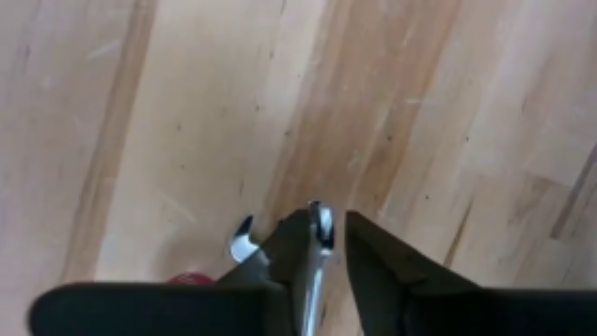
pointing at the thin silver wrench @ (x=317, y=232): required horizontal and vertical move Left: 4 mm, down: 6 mm.
